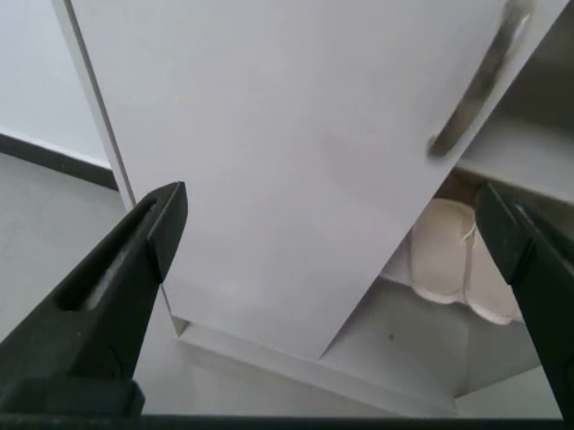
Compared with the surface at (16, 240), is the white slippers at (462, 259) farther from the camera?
no
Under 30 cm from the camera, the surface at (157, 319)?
no
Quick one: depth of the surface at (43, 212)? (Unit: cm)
91.8
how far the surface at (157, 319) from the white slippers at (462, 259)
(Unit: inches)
23.0
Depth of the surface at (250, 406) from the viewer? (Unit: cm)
74.1
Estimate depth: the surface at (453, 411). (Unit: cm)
62.7
